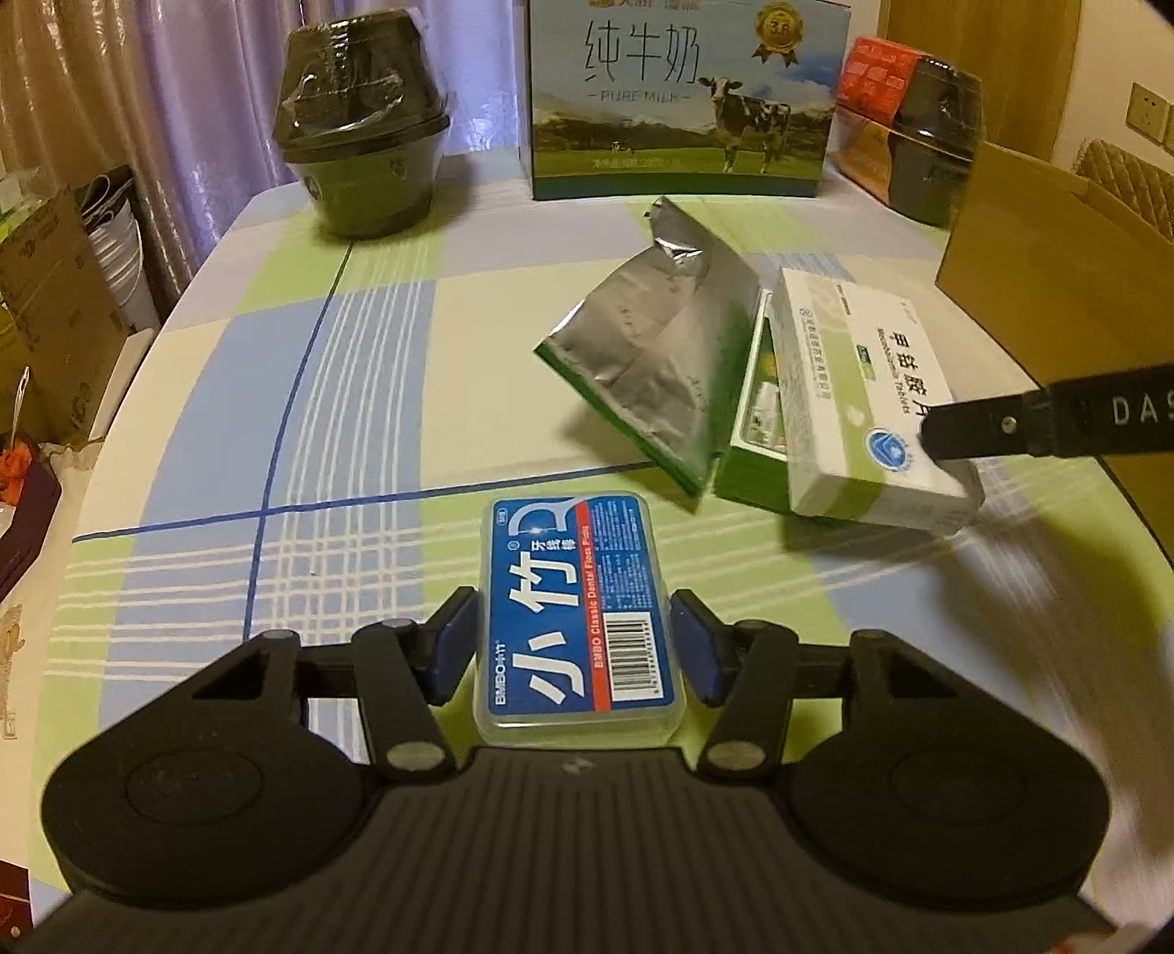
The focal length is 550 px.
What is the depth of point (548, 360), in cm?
20.0
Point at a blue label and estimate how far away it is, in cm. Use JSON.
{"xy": [577, 630], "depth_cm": 13.7}
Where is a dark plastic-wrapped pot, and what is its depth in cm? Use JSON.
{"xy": [360, 124], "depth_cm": 28.4}
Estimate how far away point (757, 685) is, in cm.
7.8
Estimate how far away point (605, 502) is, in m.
0.17
